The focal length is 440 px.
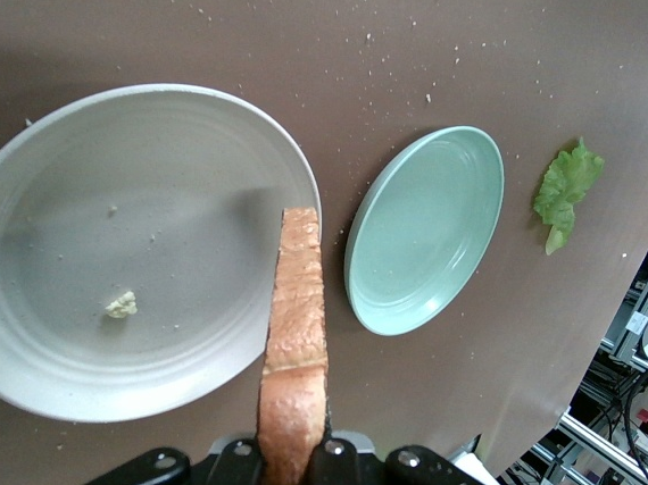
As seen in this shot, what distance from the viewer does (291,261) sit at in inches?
6.74

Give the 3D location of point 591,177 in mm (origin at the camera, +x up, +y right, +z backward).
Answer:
(90, 372, -607)

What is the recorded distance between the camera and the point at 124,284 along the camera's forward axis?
0.823 feet

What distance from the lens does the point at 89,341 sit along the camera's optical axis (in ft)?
0.823

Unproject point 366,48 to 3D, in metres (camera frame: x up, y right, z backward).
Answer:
(0.131, 0.029, -0.298)

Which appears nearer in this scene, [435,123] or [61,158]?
[61,158]

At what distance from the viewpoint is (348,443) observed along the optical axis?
0.395 ft

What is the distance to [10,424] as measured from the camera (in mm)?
250

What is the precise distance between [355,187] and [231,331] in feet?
0.467

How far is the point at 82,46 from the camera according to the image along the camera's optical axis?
19.9 centimetres

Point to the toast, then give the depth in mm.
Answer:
(295, 344), 135 mm

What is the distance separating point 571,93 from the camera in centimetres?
50.4

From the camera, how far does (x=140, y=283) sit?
0.842 ft

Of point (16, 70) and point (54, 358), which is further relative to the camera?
point (54, 358)

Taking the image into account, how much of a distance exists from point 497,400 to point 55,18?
869 mm

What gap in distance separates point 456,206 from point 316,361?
0.340m

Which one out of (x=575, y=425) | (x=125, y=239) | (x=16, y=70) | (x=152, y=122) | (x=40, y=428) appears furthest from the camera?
(x=575, y=425)

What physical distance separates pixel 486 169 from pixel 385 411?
12.44 inches
